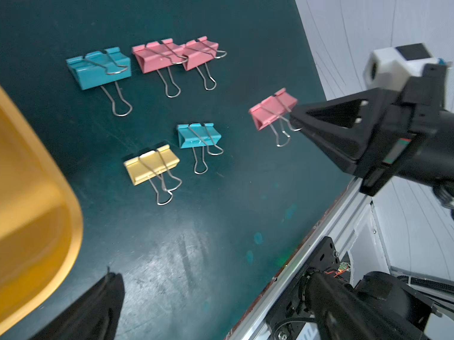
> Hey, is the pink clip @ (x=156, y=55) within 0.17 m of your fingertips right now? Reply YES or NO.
NO
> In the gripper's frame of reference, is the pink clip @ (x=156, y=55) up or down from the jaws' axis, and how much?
0.097 m up
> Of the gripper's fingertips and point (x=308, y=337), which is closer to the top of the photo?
the gripper's fingertips
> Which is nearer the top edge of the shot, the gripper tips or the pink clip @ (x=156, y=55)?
the pink clip @ (x=156, y=55)
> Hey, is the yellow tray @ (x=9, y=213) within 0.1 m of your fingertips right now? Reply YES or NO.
NO
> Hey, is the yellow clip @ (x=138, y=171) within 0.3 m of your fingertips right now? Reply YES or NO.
YES
